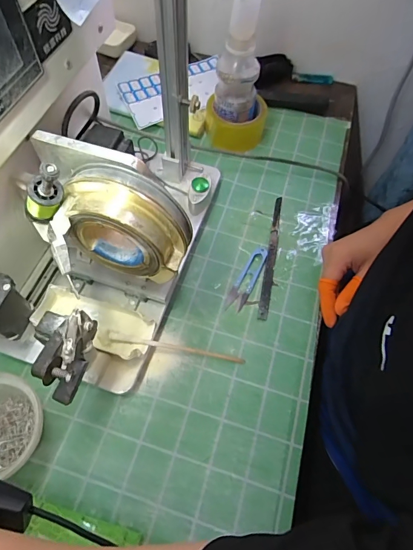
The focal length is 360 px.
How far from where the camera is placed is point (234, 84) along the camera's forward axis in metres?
0.511

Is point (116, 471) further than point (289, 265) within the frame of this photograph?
No

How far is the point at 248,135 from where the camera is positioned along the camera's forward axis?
0.569m

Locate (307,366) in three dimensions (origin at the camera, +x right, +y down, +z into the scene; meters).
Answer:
(0.120, 0.108, 0.422)

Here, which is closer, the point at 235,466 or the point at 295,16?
the point at 235,466

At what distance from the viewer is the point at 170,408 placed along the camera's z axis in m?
0.394

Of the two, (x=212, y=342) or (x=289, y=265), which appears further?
(x=289, y=265)

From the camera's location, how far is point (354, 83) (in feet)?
2.238

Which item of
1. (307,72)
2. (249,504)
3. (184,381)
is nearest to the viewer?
(249,504)

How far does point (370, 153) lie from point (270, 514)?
697mm

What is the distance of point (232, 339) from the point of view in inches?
17.21

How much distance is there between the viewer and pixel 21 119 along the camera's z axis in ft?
1.014

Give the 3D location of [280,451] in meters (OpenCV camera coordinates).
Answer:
(0.078, 0.187, 0.379)

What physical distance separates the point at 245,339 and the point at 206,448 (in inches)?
5.11

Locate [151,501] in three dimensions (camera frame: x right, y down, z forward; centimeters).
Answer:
(-5.4, 22.4, 35.3)

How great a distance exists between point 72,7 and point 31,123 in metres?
0.104

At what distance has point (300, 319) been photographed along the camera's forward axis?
0.452 metres

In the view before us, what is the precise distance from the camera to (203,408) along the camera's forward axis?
39.5 cm

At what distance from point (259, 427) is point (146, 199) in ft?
0.885

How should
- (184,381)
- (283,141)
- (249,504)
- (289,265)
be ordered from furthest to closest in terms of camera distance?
1. (283,141)
2. (289,265)
3. (184,381)
4. (249,504)

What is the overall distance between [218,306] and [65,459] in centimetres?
23.6

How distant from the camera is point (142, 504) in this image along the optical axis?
35.1 centimetres

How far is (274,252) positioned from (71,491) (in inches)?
14.22
